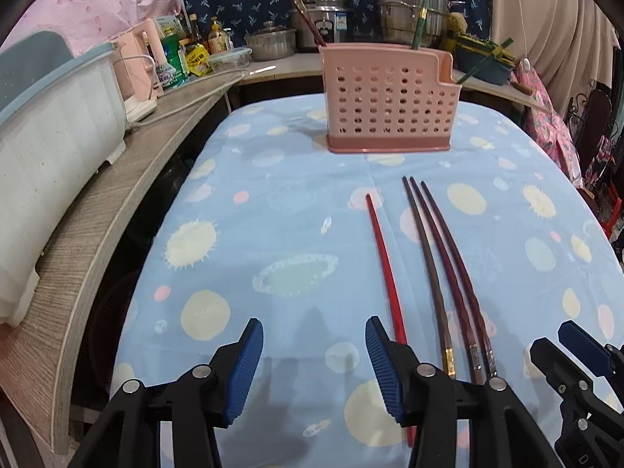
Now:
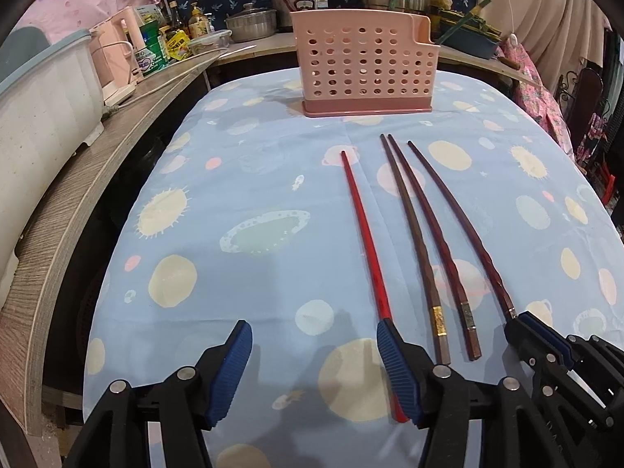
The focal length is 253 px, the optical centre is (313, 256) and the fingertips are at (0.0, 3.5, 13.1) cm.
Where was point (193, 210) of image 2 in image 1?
[222, 245]
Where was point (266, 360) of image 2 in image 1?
[298, 392]
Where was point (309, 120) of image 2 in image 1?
[334, 157]
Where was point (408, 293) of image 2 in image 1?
[424, 336]
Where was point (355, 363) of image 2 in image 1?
[377, 398]
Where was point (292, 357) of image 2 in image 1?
[321, 391]
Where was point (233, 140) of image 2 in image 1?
[259, 173]
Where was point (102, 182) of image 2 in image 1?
[130, 208]
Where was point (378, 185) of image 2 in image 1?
[400, 231]
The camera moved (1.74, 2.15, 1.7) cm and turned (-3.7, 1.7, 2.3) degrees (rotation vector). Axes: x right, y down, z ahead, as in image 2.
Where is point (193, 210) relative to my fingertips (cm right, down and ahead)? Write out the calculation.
Same point in image 1: (222, 245)
Lens distortion: too large to triangulate
Depth by eye ~ 22.0 cm
Right of the camera ~ -11.5 cm
Down from the camera ~ -4.4 cm
Offset = (right, down, depth) - fingertips = (-11.5, -4.4, 22.0) - (0.0, 3.5, 13.1) = (-11.5, -7.9, 8.9) cm
Between the fingers? no
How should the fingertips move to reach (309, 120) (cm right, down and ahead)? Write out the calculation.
Same point in image 1: (334, 157)
Lens distortion: too large to triangulate
Depth by eye ~ 28.7 cm
Right of the camera ~ -0.4 cm
Down from the camera ~ -17.2 cm
Offset = (right, down, depth) - fingertips = (-0.4, -17.2, 28.7) - (0.0, 3.5, 13.1) = (-0.4, -20.7, 15.6) cm
Between the fingers? no
